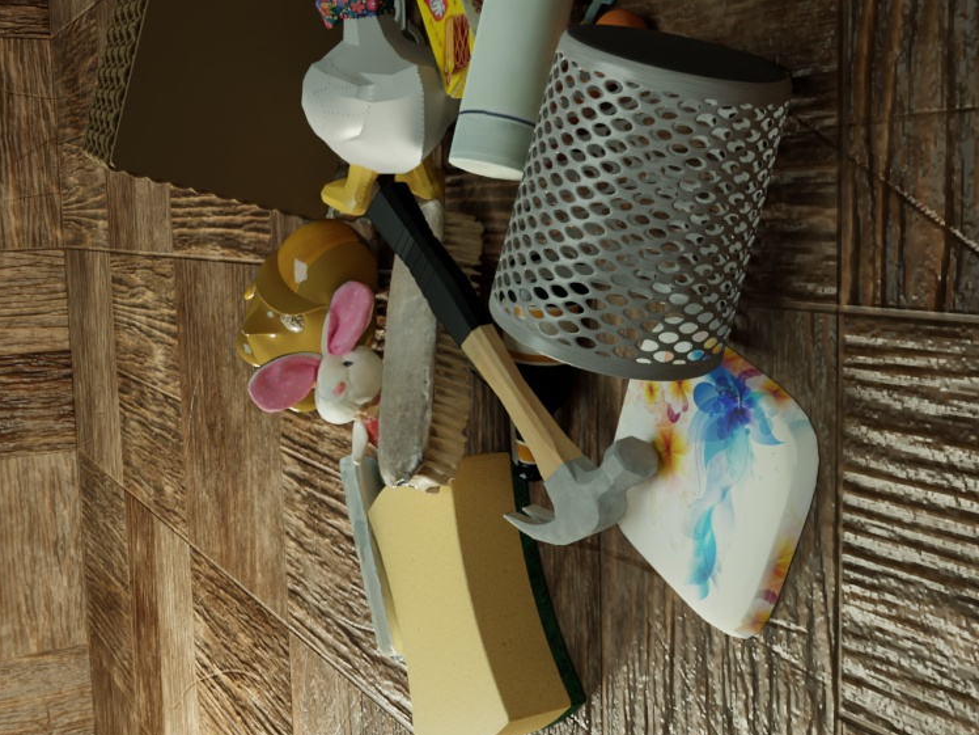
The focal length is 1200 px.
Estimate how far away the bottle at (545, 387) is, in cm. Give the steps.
Edges: (511, 334), (523, 479)
True size across the view: about 11.7 cm
Apparent size = sqrt((523 - 511)^2 + (479 - 334)^2) = 145 px
Distance = focal length * true size / apparent size = 1200 * 11.7 / 145 = 96.8 cm
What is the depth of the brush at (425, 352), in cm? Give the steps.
Edges: (436, 203), (420, 489)
True size across the view: about 25.1 cm
Apparent size = sqrt((436 - 420)^2 + (489 - 203)^2) = 286 px
Distance = focal length * true size / apparent size = 1200 * 25.1 / 286 = 105.3 cm
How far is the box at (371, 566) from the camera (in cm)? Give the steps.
Edges: (358, 459), (391, 657)
True size across the view: about 21.1 cm
Apparent size = sqrt((391 - 358)^2 + (657 - 459)^2) = 201 px
Distance = focal length * true size / apparent size = 1200 * 21.1 / 201 = 126.0 cm
